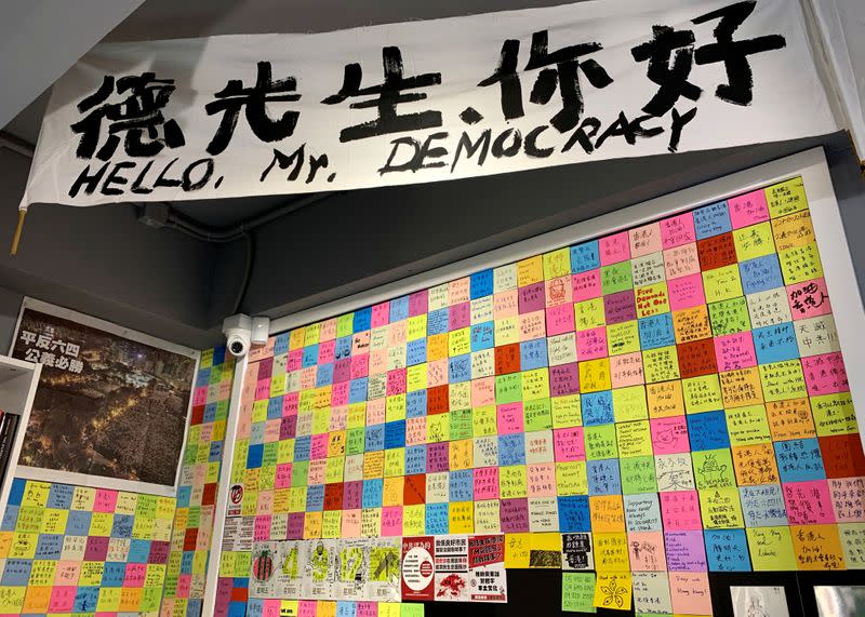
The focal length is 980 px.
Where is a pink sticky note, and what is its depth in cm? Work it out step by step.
Location: (809, 503)
Endpoints: (784, 490), (834, 515)
Apparent size = sqrt((834 - 784)^2 + (515 - 490)^2) = 56 px
Real size ≈ 9.1 cm
Depth = focal length * real size / apparent size = 980 * 9.1 / 56 = 159.2 cm
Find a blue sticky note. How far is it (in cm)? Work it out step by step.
Location: (763, 506)
Endpoints: (739, 490), (788, 523)
Apparent size = sqrt((788 - 739)^2 + (523 - 490)^2) = 59 px
Real size ≈ 9.9 cm
Depth = focal length * real size / apparent size = 980 * 9.9 / 59 = 164.4 cm
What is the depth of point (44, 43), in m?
1.618
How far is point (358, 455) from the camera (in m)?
2.131
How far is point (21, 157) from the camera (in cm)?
227.5
